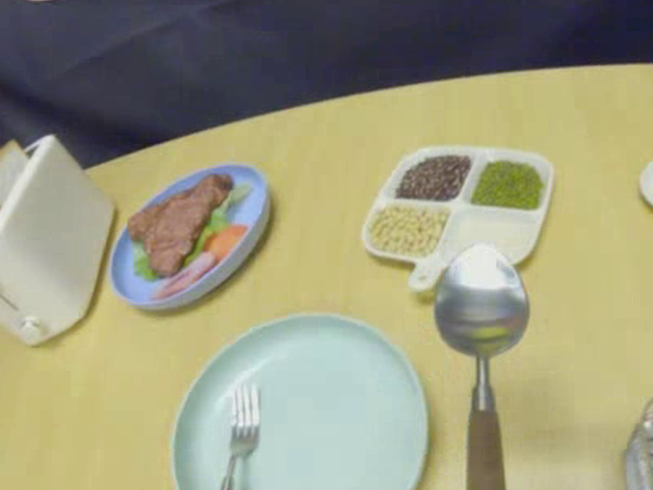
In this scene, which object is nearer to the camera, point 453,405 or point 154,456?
point 453,405

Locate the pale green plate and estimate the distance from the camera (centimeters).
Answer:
(333, 436), 35.7 centimeters

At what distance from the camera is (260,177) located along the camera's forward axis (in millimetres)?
591

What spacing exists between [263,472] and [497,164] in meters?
0.385

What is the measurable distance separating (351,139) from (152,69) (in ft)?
1.445

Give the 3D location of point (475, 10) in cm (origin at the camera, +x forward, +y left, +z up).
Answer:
(71.3, -19.0, 42.0)

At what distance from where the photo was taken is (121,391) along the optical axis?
0.475 metres

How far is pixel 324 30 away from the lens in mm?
775

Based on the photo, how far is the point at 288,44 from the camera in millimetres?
800

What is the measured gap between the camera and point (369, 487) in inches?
12.47

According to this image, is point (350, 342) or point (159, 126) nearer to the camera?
point (350, 342)

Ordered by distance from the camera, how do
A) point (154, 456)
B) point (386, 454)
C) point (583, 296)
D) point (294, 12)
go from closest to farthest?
point (386, 454) < point (583, 296) < point (154, 456) < point (294, 12)

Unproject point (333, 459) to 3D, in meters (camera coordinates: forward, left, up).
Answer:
(0.344, 0.003, -0.169)

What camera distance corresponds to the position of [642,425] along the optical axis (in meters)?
0.217

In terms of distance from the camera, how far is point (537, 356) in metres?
0.347

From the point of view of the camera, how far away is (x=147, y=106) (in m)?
0.893

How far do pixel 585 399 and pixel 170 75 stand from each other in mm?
843

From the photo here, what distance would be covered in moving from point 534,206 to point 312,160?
30.0 centimetres
